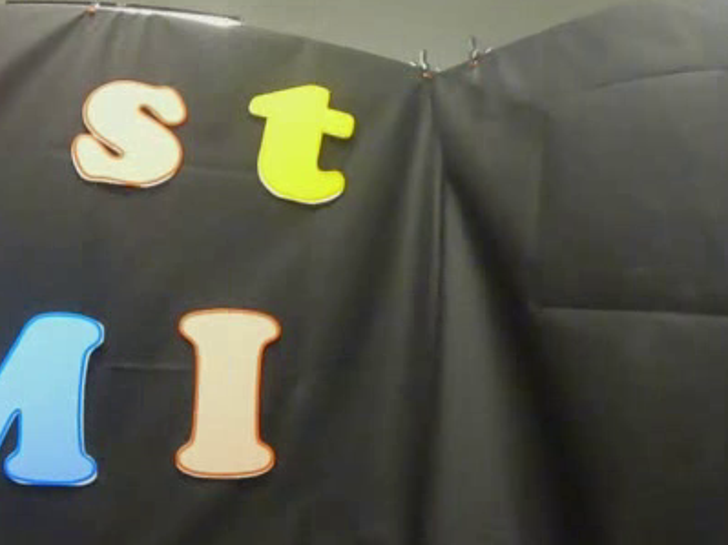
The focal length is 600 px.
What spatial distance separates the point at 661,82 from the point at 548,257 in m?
0.371

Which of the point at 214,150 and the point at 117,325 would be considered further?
the point at 214,150

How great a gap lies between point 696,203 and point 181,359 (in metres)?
0.763

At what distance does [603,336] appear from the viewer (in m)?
0.727

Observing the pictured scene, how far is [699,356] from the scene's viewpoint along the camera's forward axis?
1.986ft

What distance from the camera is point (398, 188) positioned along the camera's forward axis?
1105mm

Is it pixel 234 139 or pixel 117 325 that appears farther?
pixel 234 139

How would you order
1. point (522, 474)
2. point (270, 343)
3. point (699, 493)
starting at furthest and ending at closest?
1. point (270, 343)
2. point (522, 474)
3. point (699, 493)

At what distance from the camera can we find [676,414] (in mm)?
605

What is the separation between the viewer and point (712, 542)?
0.504m

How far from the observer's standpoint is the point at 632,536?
586mm

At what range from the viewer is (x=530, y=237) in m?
0.895

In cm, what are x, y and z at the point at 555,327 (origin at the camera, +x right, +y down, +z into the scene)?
(27.3, 7.5, 79.9)

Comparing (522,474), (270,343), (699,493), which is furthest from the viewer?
(270,343)

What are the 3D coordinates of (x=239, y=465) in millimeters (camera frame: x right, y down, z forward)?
(-183, 325, 810)

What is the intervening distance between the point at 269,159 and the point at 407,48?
64.1 centimetres

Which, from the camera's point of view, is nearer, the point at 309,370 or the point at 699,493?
the point at 699,493

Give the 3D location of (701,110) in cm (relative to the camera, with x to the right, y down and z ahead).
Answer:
(47.1, -28.7, 68.6)

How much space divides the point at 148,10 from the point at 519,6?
1632 millimetres

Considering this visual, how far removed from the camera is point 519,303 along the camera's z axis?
87.4cm

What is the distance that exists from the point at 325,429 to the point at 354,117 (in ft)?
2.213

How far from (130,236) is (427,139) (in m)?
0.633

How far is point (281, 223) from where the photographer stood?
0.972 m
